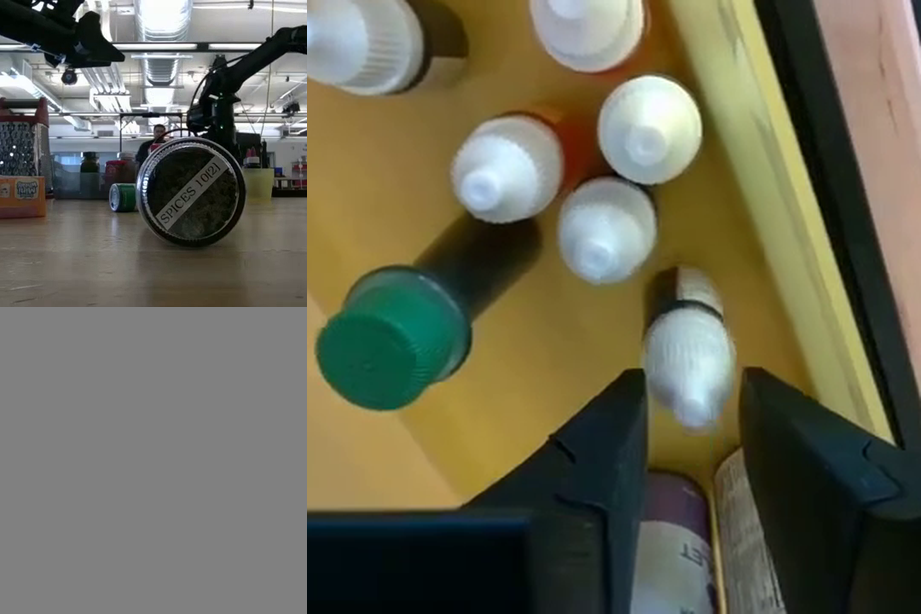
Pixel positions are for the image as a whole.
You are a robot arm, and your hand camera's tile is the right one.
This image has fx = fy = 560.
(1) In the end effector frame, what up/down move lines me up with the green cap seen at <384, 349>, in millimeters? Leave out the unit. Use signs: + is up.
Solution: 24
(2) How far does the white-tipped bottle seen at <687, 349> sit to either side of the jaws, in millimeters? Leave out the unit. Count left as positive.
Solution: 4
(3) Relative to my gripper, is the green cap seen at <384, 349> on the left or the right?
Solution: left
